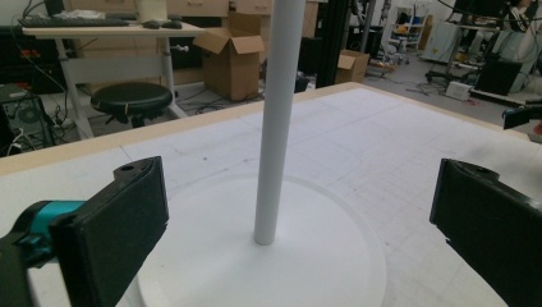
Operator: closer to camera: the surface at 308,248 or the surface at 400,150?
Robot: the surface at 308,248
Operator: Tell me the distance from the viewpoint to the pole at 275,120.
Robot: 0.6 feet
